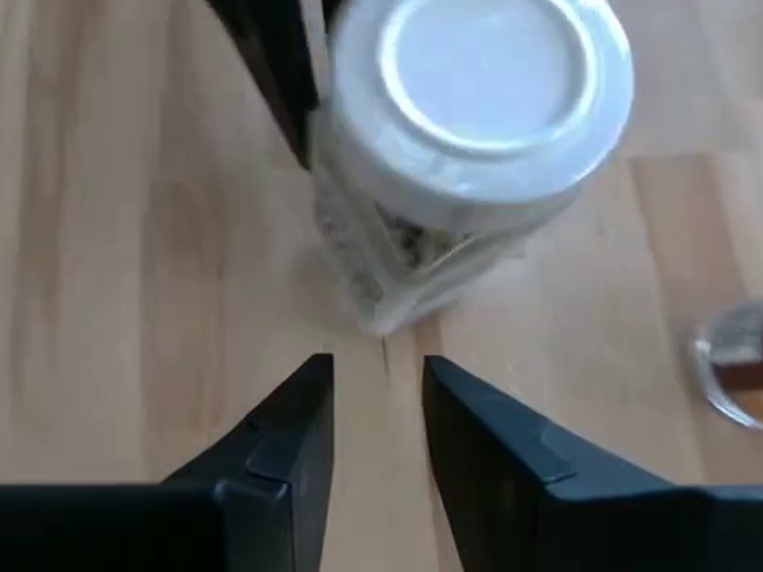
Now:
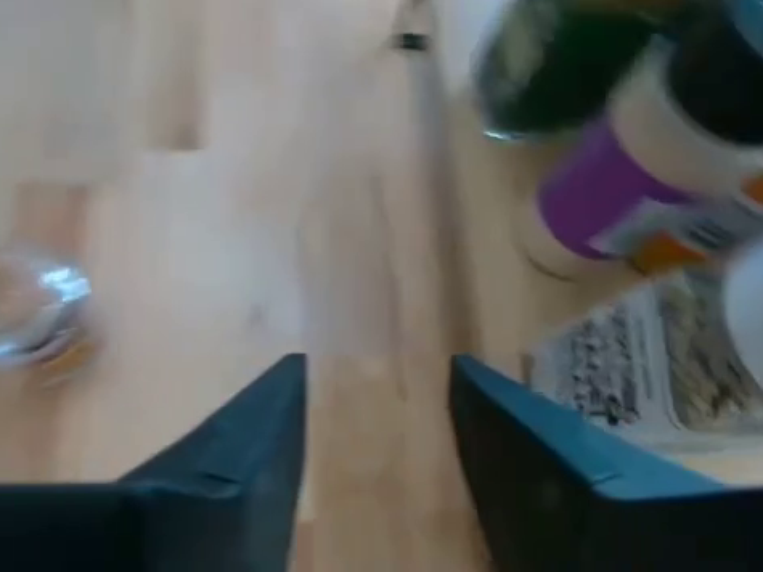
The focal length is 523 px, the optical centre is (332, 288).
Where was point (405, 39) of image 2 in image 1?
out of view
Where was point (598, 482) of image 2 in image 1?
on the gripper
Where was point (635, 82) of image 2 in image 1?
out of view
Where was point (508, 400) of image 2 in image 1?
on the gripper
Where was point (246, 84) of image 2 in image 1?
out of view
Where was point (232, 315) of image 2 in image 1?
out of view
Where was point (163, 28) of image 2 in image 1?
out of view
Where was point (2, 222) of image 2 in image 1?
[629, 210]
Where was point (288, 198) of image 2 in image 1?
out of view
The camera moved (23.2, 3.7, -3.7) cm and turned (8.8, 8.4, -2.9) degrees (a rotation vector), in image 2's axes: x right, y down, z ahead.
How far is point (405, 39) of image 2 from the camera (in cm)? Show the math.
Same point in image 1: out of view, so can't triangulate
Depth by eye: about 32.4 cm
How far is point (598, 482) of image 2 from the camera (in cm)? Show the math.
Same point in image 1: it moves with the camera, so can't triangulate
Depth by eye: about 5.8 cm
